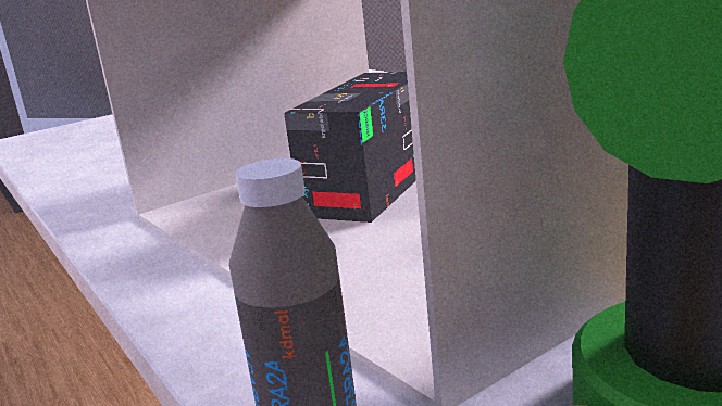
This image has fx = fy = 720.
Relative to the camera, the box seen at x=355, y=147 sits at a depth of 23 inches.
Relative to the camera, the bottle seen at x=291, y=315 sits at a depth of 13 inches.
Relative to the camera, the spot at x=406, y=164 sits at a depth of 27 inches.
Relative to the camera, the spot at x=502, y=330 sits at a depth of 15 inches.
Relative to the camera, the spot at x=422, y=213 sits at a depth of 13 inches.
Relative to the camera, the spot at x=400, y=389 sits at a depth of 15 inches.
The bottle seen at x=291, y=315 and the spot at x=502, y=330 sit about 5 inches from each other.
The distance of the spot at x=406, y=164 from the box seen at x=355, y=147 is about 4 inches.
